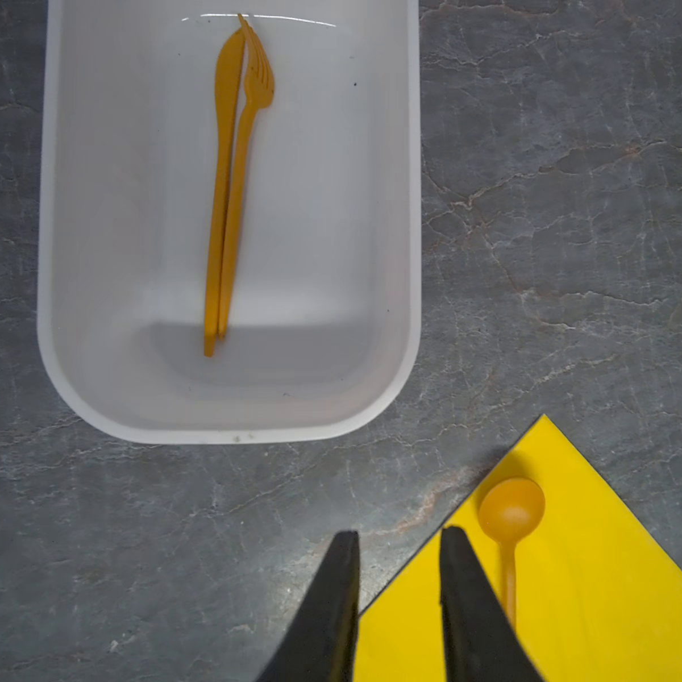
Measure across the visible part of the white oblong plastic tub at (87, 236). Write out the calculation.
Physical size: about 16.4 cm
Opposite edges: (40, 222), (420, 222)
Size in pixels = 420 - 40 = 380 px
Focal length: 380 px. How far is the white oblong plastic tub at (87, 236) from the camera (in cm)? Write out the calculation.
Distance from the camera = focal length * physical size / size in pixels = 380 * 16.4 / 380 = 16.4 cm
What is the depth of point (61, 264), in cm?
16.6
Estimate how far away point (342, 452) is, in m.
0.237
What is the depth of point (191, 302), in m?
0.229
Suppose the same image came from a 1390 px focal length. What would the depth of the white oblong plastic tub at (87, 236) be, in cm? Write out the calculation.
Distance from the camera = focal length * physical size / size in pixels = 1390 * 16.4 / 380 = 60.0 cm
